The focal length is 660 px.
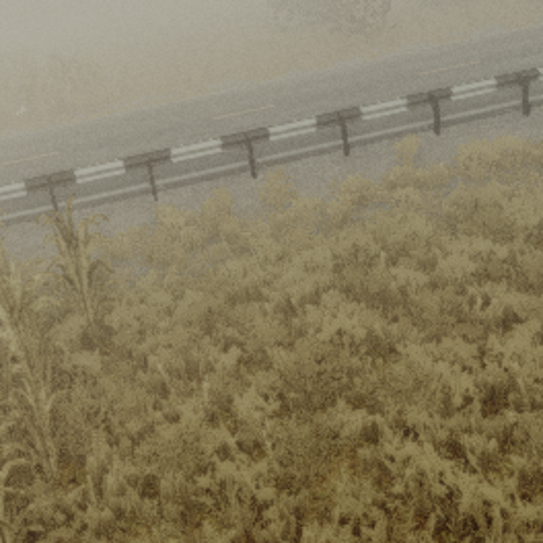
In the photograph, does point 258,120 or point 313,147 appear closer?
point 313,147

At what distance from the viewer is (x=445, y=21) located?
26.5 metres

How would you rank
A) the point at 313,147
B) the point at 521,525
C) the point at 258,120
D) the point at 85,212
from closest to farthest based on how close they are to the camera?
the point at 521,525
the point at 85,212
the point at 313,147
the point at 258,120

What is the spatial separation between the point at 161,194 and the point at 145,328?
4802 millimetres

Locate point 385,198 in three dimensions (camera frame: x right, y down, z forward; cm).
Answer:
(189, -133, 1181)

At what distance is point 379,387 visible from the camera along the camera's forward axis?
717 cm

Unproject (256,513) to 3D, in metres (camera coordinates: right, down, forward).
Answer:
(-0.19, 1.95, 6.15)

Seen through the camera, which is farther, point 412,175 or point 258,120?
point 258,120

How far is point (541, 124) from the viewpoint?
14.2 meters

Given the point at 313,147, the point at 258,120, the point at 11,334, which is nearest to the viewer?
the point at 11,334

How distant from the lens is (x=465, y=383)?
6902 mm

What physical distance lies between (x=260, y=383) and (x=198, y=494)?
1.43 m

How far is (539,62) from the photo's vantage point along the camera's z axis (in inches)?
695

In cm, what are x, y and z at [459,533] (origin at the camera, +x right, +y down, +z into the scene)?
(140, 198, 614)

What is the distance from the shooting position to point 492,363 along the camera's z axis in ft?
25.1

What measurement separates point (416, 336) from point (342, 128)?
6687mm

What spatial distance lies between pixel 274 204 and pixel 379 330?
4.55 metres

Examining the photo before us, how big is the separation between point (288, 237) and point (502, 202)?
3.23 metres

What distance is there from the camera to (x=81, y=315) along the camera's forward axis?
8862 millimetres

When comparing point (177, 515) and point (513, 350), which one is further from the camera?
point (513, 350)

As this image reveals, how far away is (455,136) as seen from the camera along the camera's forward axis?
46.5 feet

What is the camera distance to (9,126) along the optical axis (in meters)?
20.4
